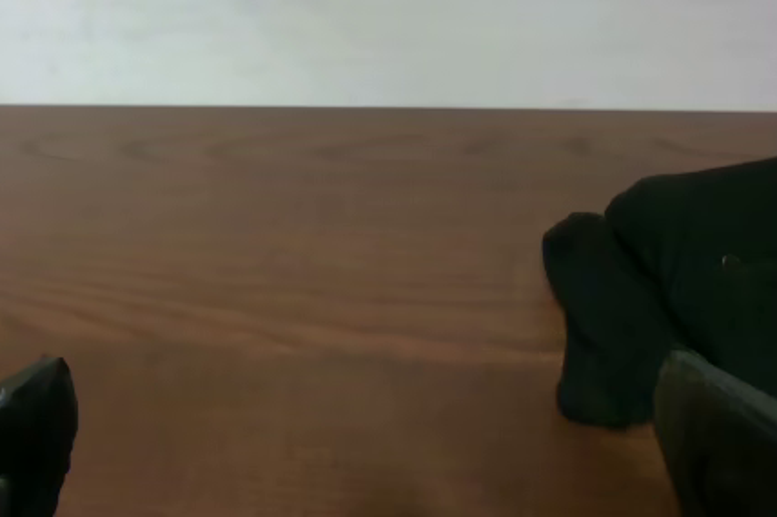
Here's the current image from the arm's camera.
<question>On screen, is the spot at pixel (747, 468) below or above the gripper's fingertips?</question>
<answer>Below.</answer>
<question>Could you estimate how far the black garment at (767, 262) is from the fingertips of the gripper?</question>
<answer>Approximately 298 millimetres.</answer>
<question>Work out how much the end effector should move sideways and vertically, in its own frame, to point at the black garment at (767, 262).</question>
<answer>Right by 211 millimetres, down by 90 millimetres.</answer>
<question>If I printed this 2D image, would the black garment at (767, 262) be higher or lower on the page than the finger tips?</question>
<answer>Higher.</answer>
